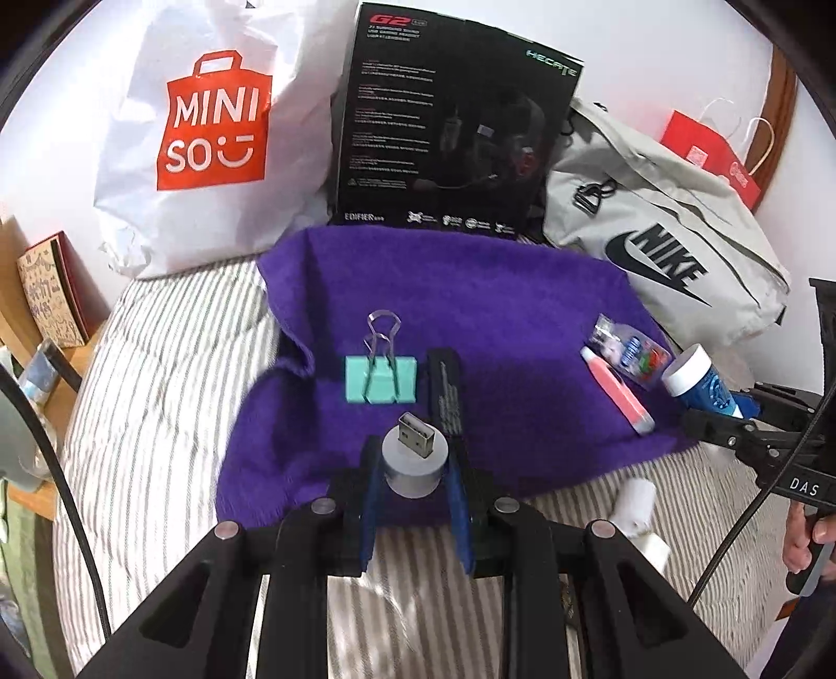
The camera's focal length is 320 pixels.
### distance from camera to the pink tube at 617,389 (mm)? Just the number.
217

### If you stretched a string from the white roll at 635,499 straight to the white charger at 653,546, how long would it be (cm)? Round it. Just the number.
4

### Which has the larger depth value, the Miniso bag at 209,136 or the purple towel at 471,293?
purple towel

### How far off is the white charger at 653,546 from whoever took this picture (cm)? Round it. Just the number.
14

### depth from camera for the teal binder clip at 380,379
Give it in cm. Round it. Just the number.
19

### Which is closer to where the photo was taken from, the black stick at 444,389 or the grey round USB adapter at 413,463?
grey round USB adapter

